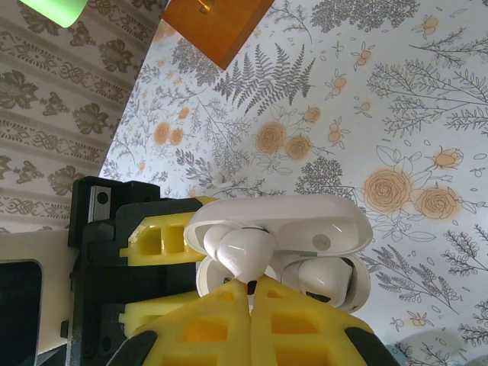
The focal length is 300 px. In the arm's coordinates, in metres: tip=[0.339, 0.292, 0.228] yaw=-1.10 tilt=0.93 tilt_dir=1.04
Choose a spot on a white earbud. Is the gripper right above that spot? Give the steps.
White earbud: pixel (240, 255)
Where the gripper would land: (390, 280)
Error right in the image ≈ 0.003 m
Error up in the image ≈ 0.012 m
Image right, in the arm's axes = (cos(yaw), sin(yaw)) = (cos(-1.10), sin(-1.10)) = (0.454, -0.891)
Image up, in the arm's axes = (-sin(yaw), cos(yaw)) = (0.891, 0.454)
Move = error right * image right + error up * image up = 0.003 * (0.454, -0.891) + 0.012 * (0.891, 0.454) = (0.012, 0.003) m
Goal = tip + move = (0.339, 0.292) + (0.012, 0.003) = (0.351, 0.295) m
Distance to move = sqrt(0.012^2 + 0.003^2) = 0.012 m
Lined up (within 0.02 m)? 0.012 < 0.02, so yes
